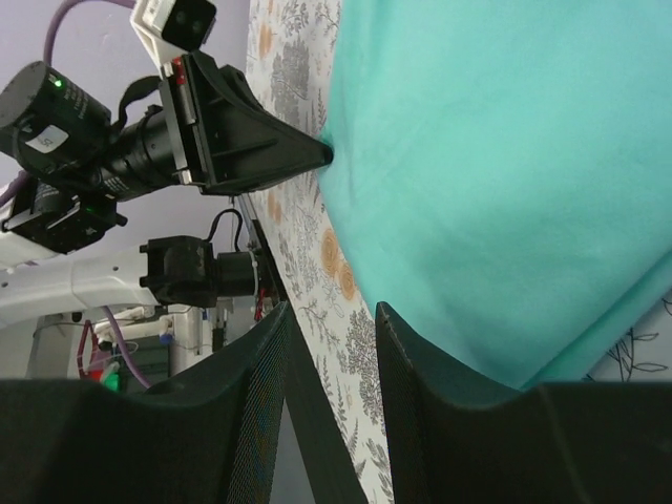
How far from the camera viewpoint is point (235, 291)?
0.549 metres

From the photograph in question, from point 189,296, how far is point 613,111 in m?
0.494

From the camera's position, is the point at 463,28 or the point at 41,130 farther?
the point at 41,130

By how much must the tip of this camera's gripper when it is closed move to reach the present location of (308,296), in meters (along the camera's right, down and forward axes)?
(-0.026, 0.020, 0.252)

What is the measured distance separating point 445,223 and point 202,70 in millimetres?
224

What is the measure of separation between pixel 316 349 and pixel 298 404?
101mm

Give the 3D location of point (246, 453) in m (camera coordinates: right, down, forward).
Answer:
(-0.017, 0.036, 0.076)

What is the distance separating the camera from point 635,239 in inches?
3.84

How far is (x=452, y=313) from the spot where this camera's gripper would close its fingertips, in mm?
46

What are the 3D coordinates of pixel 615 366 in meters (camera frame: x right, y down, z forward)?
(0.084, 0.033, 0.123)

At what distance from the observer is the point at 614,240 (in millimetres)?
101

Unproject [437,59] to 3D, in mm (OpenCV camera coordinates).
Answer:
(39, -76, 158)

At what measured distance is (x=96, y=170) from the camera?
1.080ft

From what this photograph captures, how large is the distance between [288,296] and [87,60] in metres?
0.501

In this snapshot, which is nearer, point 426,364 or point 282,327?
point 426,364

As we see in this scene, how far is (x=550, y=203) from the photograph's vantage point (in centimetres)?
11.4

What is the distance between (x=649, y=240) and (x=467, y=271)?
0.058m

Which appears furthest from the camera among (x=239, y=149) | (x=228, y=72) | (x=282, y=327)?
(x=228, y=72)

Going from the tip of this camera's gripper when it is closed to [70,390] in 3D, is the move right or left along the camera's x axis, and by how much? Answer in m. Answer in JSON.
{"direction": "left", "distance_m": 0.020}

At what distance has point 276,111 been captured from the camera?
0.490 meters

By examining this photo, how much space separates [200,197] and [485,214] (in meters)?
0.755

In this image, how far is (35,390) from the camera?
0.110 feet

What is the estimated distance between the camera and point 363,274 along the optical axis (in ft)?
0.712

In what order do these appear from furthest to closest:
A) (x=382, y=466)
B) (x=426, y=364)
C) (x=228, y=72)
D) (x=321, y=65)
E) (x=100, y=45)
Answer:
(x=100, y=45) → (x=321, y=65) → (x=228, y=72) → (x=382, y=466) → (x=426, y=364)

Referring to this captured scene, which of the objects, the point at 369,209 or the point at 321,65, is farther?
the point at 321,65

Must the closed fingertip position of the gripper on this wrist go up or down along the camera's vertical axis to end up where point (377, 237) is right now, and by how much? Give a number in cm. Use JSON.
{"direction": "up", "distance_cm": 2.8}

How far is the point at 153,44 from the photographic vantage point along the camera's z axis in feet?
1.004
